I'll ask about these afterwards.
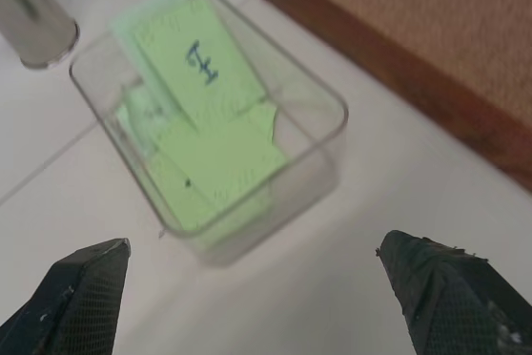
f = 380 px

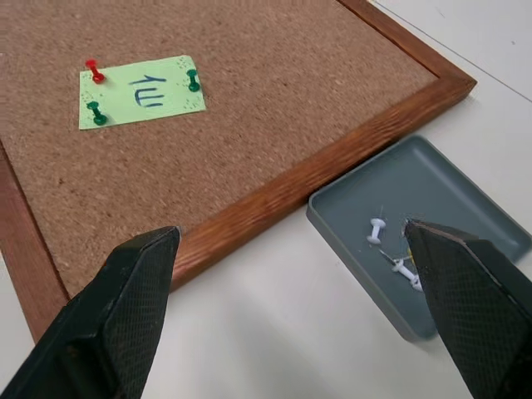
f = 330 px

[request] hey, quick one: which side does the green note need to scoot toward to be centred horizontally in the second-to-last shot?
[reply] Right
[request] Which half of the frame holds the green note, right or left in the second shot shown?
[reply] Left
